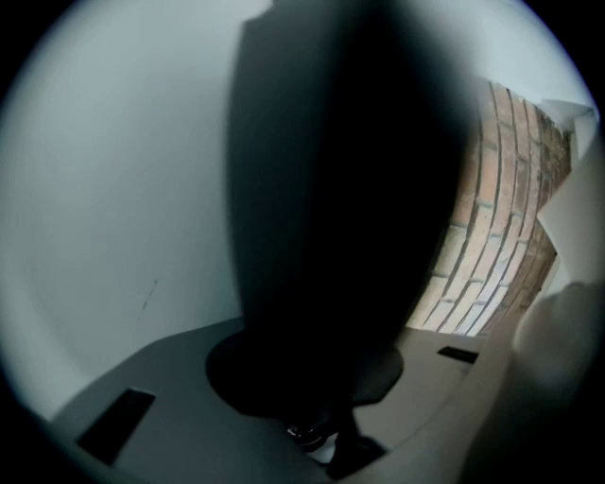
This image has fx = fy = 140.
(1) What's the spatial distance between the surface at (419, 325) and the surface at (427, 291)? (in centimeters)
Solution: Roughly 15.1 centimeters
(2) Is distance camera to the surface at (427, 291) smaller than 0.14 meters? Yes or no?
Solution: No
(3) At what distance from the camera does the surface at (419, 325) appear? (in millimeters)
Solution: Roughly 370 millimeters
